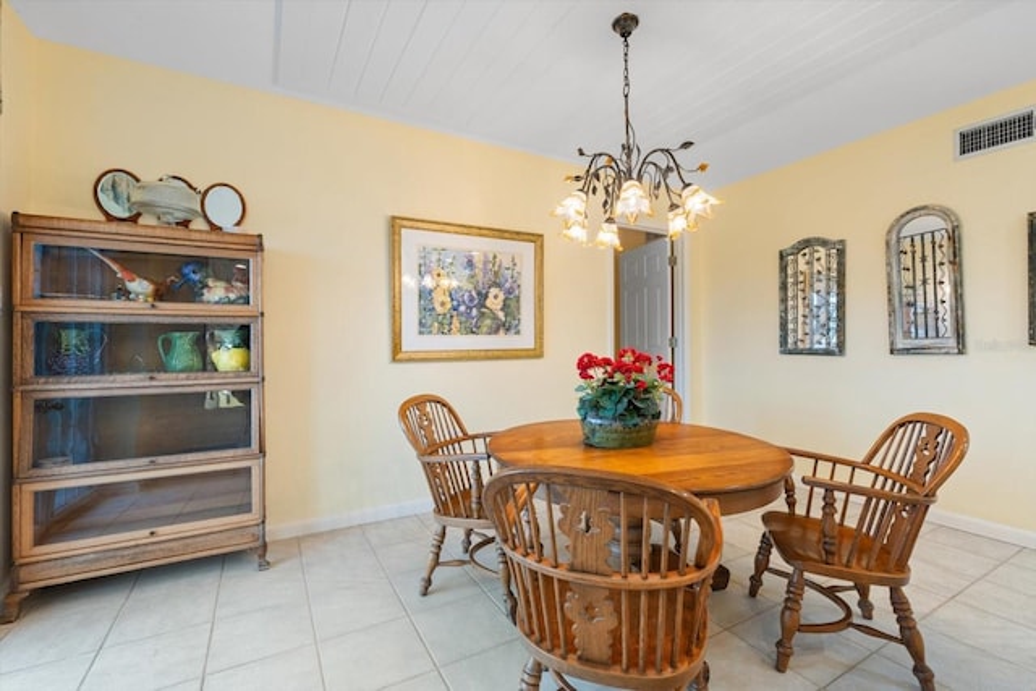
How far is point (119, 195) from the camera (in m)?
2.271
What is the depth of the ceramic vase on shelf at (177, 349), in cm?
224.4
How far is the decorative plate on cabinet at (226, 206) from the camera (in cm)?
248.2
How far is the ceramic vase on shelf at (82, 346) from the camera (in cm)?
202.9
